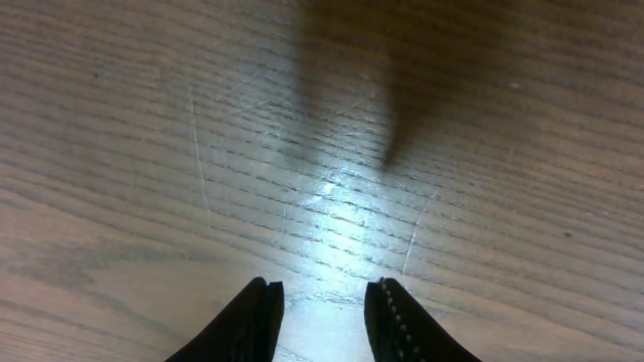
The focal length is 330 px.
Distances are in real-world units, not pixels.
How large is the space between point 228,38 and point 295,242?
0.261 ft

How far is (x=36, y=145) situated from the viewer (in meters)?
0.12

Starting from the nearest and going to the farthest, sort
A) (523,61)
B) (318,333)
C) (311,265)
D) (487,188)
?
(523,61), (487,188), (311,265), (318,333)

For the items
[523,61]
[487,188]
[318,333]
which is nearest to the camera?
[523,61]

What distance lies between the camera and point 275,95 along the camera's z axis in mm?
106

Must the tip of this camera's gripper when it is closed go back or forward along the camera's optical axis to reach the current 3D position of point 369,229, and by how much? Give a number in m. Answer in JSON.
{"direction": "forward", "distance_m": 0.033}

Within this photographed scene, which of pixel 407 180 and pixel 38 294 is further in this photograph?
pixel 38 294

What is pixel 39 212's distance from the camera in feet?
0.46

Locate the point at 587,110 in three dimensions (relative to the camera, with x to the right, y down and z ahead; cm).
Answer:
(8.0, -2.2, 9.8)

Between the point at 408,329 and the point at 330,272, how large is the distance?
3.01 inches

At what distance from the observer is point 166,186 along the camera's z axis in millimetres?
128

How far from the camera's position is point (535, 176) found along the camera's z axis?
0.11 m

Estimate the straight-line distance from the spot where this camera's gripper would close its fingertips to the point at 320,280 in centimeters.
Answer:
4.9

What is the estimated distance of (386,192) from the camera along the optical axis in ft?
0.39

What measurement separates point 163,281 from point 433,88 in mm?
144

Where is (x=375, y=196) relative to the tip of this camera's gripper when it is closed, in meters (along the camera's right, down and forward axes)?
(0.020, -0.028, 0.025)

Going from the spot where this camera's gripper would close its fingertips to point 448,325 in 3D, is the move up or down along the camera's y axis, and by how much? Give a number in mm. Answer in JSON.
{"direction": "down", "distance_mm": 32}

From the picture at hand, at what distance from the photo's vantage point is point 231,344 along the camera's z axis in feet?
0.20

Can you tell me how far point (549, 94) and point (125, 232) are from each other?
6.65 inches

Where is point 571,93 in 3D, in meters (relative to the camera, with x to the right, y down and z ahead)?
(0.074, -0.027, 0.097)

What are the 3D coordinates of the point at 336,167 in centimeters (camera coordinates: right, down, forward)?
(0.4, -0.5, 11.6)

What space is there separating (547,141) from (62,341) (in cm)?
26.1

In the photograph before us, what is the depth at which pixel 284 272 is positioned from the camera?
0.14 meters

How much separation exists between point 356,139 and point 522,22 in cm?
5.7

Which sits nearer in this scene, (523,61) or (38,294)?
(523,61)

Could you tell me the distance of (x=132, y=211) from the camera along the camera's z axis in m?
0.14
